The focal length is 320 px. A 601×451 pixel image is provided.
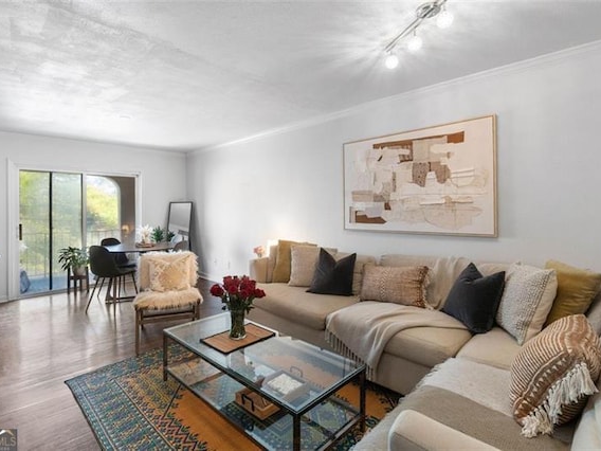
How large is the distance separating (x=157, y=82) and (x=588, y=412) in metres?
3.35

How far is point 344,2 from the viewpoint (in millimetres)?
1780

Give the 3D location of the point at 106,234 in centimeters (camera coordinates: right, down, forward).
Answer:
(-339, 16, 553)

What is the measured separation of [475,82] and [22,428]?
4.08 m

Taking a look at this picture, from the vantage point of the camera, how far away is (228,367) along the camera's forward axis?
1.88 m

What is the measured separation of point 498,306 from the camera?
2252 millimetres

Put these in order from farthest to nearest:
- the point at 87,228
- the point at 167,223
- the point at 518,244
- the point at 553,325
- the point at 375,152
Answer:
1. the point at 167,223
2. the point at 87,228
3. the point at 375,152
4. the point at 518,244
5. the point at 553,325

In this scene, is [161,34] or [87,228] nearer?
[161,34]

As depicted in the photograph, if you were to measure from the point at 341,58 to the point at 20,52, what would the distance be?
90.4 inches

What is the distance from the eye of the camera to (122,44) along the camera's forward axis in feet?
7.11

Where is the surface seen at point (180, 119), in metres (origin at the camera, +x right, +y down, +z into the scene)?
(-1.49, -1.31, 3.95)

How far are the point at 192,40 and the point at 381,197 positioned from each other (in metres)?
2.20

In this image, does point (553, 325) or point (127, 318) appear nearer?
point (553, 325)

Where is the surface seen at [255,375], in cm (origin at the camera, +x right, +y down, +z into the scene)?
(-26, 85, 183)

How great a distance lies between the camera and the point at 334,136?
12.6 feet

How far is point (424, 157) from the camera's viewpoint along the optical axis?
3.05 metres

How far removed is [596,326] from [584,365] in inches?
37.9

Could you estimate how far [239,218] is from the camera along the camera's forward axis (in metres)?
5.20

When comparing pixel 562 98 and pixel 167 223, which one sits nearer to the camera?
pixel 562 98

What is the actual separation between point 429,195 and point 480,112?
79cm

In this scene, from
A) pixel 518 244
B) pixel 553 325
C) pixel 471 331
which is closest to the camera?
pixel 553 325

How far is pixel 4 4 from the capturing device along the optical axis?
5.60 feet

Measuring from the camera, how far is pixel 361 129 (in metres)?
3.59
